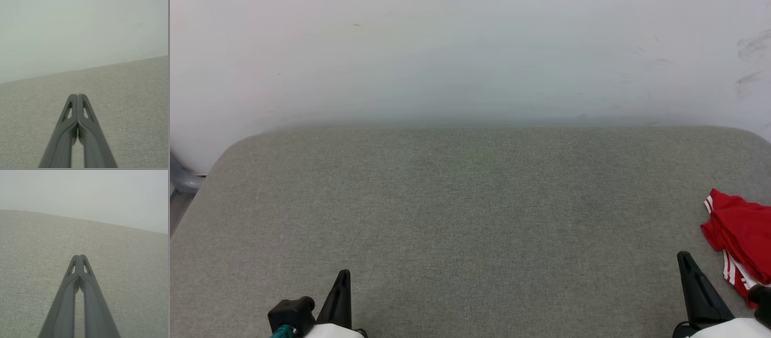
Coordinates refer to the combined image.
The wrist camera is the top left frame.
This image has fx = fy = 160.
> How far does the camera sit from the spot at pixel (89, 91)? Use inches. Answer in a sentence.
From the lens, the spot at pixel (89, 91) is about 15 in away.
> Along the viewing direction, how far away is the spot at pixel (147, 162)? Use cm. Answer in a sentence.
The spot at pixel (147, 162) is at a depth of 22 cm.
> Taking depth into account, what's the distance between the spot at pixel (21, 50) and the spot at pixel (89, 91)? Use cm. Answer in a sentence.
A string stretched from the spot at pixel (21, 50) to the spot at pixel (89, 91) would measure 44 cm.
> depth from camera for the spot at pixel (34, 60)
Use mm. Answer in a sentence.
In camera coordinates, the spot at pixel (34, 60) has a depth of 696 mm.
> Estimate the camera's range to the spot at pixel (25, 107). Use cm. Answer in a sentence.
The camera sees the spot at pixel (25, 107) at a depth of 38 cm.
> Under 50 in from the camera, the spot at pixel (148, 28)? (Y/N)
Y
